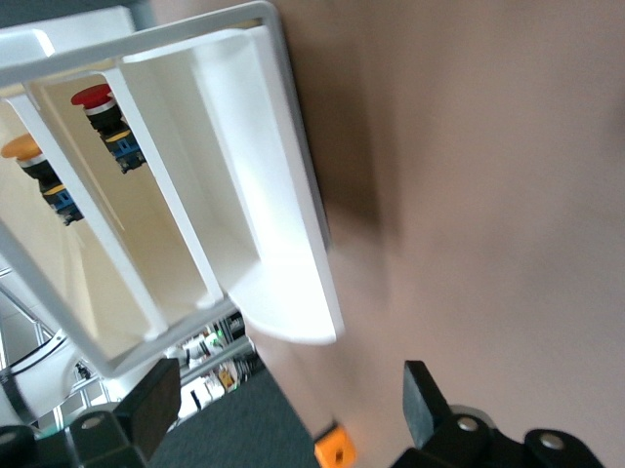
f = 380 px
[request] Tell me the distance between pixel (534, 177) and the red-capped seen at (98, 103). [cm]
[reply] 34.4 centimeters.
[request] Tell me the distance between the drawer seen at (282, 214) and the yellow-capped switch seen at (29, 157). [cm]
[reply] 25.2 centimeters.
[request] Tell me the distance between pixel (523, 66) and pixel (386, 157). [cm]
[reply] 13.1 centimeters.
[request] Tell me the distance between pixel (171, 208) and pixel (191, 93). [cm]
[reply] 16.5 centimeters.
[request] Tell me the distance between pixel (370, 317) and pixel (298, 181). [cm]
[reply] 18.7 centimeters.
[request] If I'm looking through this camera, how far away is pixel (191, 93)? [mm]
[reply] 435 millimeters.
